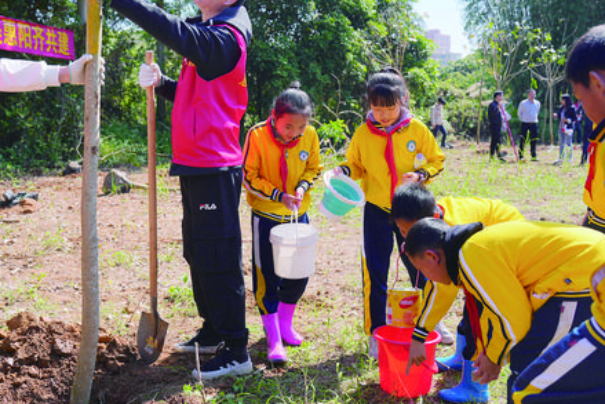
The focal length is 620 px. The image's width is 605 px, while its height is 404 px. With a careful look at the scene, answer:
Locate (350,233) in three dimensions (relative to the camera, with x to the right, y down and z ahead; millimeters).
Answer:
(512, 342, 6863)

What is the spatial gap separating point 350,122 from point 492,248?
1339 cm

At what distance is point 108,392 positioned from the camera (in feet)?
10.5

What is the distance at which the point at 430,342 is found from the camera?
284 cm

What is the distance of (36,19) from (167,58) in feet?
11.9

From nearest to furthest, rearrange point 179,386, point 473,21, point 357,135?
1. point 179,386
2. point 357,135
3. point 473,21

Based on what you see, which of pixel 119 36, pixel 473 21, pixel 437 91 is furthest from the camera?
pixel 473 21

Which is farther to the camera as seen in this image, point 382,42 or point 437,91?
point 437,91

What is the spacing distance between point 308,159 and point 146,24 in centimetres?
154

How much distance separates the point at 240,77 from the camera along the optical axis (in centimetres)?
326

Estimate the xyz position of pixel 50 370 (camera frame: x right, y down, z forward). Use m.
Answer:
(-1.33, 0.89, 3.18)

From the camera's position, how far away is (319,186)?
9.26m

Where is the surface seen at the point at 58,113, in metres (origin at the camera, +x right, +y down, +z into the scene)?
(-4.78, -1.73, 11.72)

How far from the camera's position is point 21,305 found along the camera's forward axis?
4.26 m

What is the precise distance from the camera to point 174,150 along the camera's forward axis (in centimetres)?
330

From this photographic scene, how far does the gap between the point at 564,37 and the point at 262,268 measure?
840 inches

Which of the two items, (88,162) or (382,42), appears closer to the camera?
(88,162)

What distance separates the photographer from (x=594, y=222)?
3.39 metres

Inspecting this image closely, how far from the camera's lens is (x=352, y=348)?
12.4ft

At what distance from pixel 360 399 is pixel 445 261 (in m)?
1.05

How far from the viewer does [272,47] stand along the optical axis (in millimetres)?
13587

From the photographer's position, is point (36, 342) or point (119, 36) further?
point (119, 36)

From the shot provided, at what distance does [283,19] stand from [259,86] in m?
1.72
